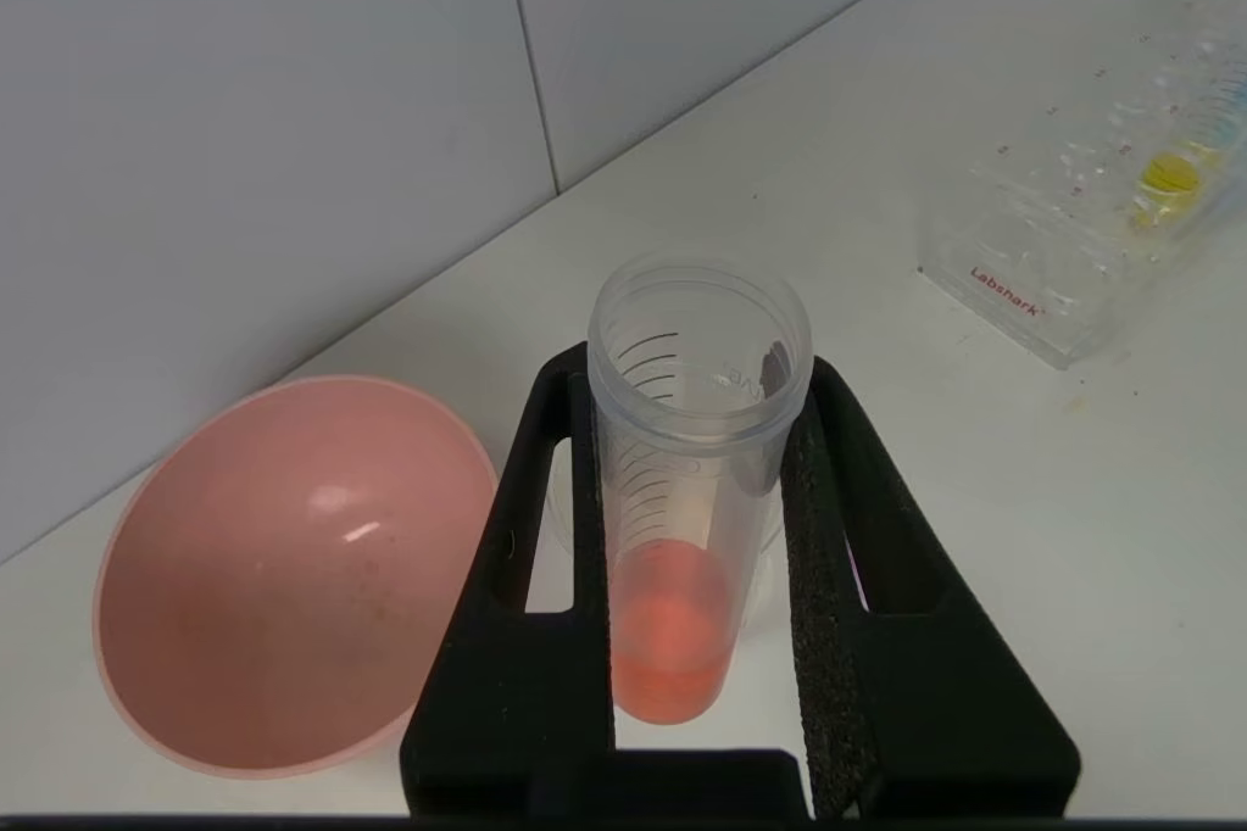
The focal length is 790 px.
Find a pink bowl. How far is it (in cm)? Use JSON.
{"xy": [301, 526], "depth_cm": 35.3}
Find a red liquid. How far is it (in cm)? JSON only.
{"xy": [669, 590], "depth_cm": 13.0}
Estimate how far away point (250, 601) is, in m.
0.34
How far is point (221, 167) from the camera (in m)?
0.32
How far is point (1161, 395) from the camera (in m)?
0.37
